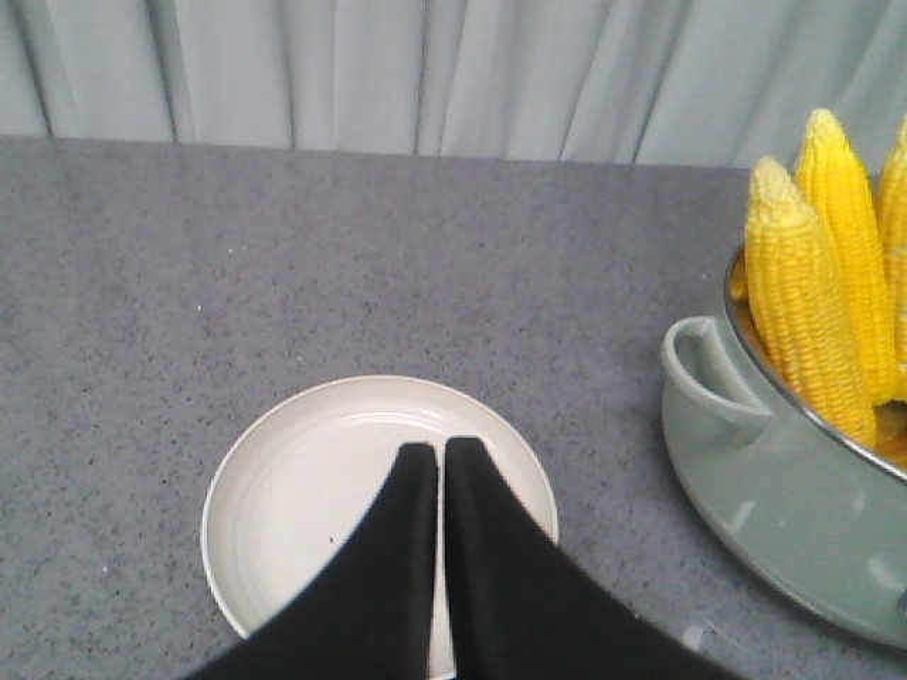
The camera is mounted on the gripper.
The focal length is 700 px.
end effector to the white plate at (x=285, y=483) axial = 0.255 m
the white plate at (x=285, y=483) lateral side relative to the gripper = Left
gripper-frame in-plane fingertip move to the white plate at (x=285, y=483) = Left by 0.088 m and down by 0.181 m
